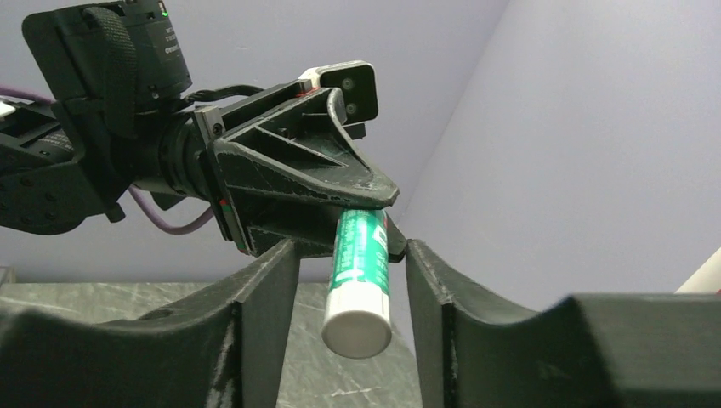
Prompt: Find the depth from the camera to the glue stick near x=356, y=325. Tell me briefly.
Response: That's 9.9 cm.

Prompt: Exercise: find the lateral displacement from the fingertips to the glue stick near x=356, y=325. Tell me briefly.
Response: Probably 0.3 cm to the right.

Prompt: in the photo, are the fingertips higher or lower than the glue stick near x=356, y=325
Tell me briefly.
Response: The fingertips are higher in the photo.

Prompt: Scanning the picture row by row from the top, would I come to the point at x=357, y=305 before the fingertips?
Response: No.

